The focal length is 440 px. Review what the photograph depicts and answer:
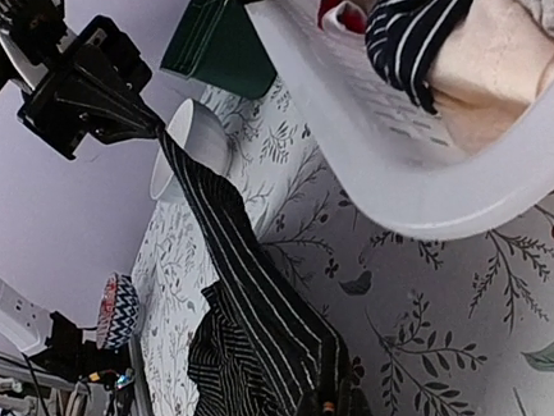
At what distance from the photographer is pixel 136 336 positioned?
0.620 meters

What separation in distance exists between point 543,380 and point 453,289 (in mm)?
61

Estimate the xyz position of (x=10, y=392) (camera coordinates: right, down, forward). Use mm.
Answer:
(-943, 645, 1254)

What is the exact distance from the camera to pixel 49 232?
29.86 inches

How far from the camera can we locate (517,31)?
8.7 centimetres

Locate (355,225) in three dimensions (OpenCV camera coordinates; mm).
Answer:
(47, 11, 261)

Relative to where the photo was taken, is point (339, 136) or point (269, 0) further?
point (269, 0)

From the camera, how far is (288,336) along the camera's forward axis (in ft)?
0.427

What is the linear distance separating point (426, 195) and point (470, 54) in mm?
47

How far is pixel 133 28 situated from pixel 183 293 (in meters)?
0.464

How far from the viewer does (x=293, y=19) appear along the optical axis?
7.03 inches

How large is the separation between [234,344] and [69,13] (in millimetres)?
609

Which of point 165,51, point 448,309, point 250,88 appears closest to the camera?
point 448,309

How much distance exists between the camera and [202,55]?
405 mm

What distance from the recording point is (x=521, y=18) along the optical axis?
3.40 inches

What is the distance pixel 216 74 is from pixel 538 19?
37.0 centimetres

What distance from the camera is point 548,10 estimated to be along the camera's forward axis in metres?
0.079

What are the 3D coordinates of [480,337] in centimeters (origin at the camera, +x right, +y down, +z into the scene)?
(8.4, 5.6, 16.5)

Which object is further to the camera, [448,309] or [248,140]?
[248,140]

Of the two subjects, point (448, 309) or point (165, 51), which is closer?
point (448, 309)

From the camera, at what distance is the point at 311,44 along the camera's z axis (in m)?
0.153

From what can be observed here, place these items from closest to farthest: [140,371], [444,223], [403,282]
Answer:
[444,223] → [403,282] → [140,371]

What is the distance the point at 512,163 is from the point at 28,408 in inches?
67.09
